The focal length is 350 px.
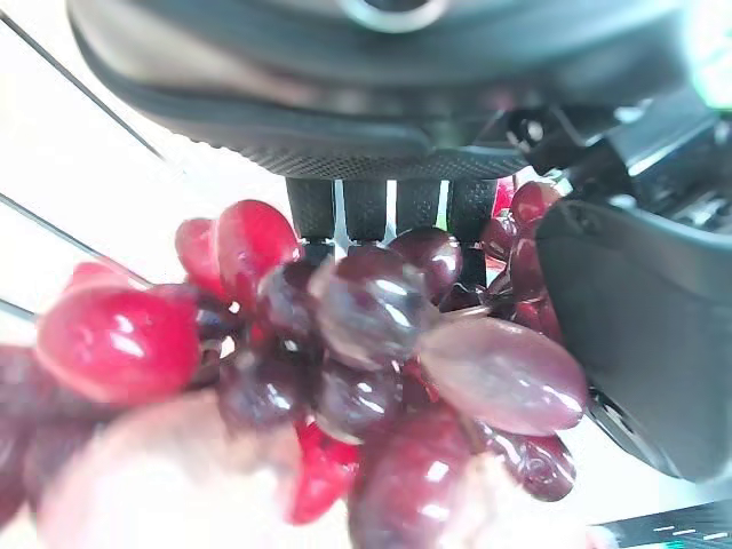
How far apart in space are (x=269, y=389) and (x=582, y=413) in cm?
5.6

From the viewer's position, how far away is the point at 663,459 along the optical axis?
60mm

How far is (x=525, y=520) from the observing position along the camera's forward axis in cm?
7.0

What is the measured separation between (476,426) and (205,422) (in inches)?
1.97

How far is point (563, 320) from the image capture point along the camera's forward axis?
0.200 feet

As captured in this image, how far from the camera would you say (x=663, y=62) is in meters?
0.037

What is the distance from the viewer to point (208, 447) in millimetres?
60

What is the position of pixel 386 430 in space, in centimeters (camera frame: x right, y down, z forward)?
(0.1, 2.8, 6.6)

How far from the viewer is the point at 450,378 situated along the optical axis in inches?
2.39

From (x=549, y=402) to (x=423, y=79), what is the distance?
53 millimetres

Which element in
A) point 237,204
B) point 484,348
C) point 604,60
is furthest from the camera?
point 237,204

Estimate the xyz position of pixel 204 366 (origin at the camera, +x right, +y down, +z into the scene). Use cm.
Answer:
(-3.6, 1.6, 6.9)

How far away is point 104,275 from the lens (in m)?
0.066

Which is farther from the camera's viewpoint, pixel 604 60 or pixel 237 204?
pixel 237 204

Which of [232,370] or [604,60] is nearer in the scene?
[604,60]

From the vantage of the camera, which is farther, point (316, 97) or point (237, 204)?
point (237, 204)

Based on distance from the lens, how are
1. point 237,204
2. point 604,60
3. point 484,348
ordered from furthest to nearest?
point 237,204 > point 484,348 > point 604,60

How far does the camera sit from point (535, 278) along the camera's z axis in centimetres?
7.6

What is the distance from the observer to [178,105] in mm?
47

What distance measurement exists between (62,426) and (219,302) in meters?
0.034

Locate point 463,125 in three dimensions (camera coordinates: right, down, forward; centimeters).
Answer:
(1.2, -2.3, 5.0)

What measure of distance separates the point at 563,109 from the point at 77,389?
0.088 metres

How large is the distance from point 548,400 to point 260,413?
0.050 m
